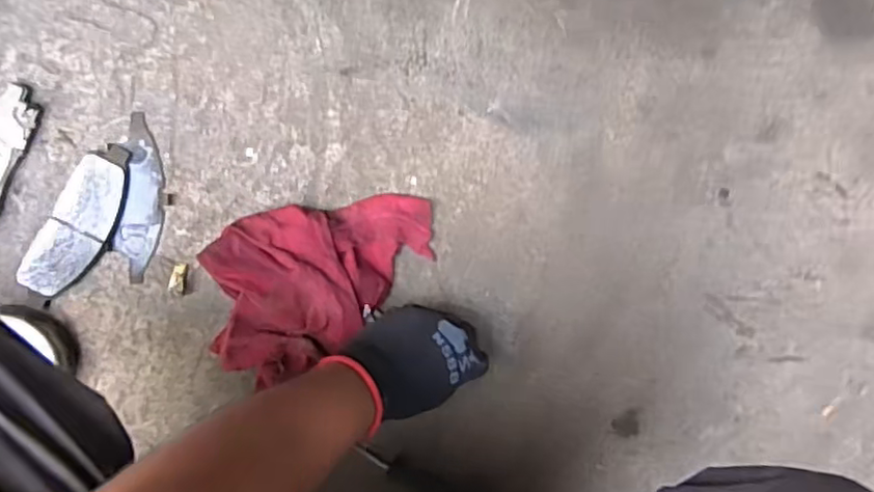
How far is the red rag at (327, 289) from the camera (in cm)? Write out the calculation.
Opposite edges: (196, 258), (435, 258)
Real size ≈ 20.9 cm
Apparent size = 435 - 196 = 239 px
Focal length ≈ 650 px
Depth = focal length · real size / apparent size = 650 · 20.9 / 239 = 56.8 cm
